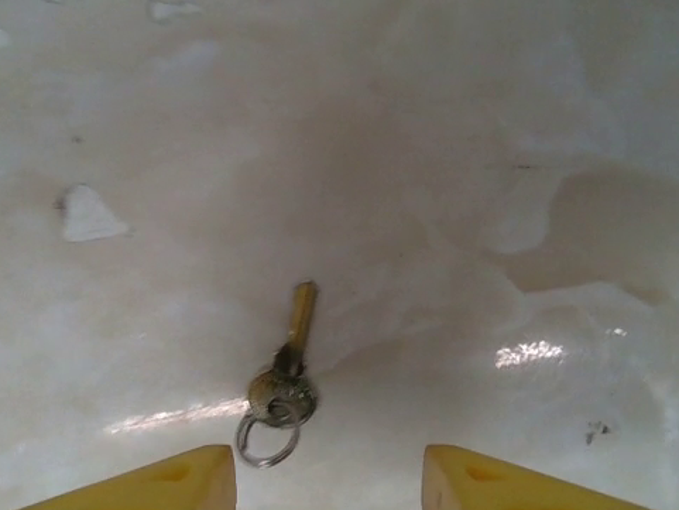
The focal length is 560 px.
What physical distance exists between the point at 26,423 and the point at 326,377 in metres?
0.07

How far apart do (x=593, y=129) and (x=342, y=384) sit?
0.07 meters

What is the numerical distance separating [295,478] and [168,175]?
0.07 metres

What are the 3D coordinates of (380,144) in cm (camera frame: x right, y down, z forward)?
(0.8, -2.2, 11.2)

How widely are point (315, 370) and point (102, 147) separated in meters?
0.07

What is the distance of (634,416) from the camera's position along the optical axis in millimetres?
118

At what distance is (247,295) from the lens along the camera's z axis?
0.12m

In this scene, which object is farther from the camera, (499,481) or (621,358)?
(621,358)

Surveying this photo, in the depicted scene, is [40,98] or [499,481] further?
[40,98]

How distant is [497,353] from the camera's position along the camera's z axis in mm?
118

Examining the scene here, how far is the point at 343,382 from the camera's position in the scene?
4.79 inches

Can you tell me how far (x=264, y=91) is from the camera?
0.367 feet

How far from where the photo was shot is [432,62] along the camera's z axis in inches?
4.28

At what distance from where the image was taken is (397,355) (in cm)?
12.0

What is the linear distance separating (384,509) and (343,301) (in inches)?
1.97

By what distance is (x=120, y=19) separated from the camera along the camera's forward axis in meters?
0.11

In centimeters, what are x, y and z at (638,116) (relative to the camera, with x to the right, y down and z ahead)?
(5.8, -2.7, 10.8)

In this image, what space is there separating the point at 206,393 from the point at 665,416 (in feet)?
0.33

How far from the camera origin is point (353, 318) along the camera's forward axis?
0.12m

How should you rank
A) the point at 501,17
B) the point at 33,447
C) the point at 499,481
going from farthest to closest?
1. the point at 33,447
2. the point at 501,17
3. the point at 499,481

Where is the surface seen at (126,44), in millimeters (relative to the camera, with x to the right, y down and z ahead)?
(-44, -43, 112)

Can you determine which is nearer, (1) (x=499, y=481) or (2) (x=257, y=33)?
(1) (x=499, y=481)

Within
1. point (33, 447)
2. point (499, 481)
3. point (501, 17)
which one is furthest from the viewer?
point (33, 447)
